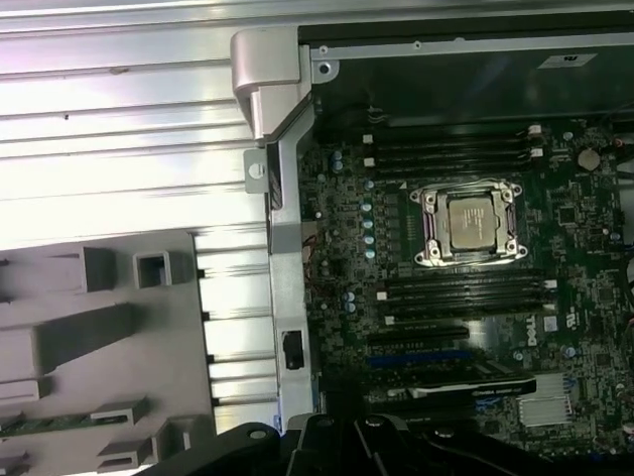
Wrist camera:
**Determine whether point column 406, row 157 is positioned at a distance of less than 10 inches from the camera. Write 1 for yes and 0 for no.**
0

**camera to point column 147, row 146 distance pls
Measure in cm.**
It's roughly 37.5 centimeters from the lens.

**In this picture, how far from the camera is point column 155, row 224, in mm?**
I'd estimate 371 millimeters.

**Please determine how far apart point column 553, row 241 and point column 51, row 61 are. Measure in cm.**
Roughly 49.7 centimeters.

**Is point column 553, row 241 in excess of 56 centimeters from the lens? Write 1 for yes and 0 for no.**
0

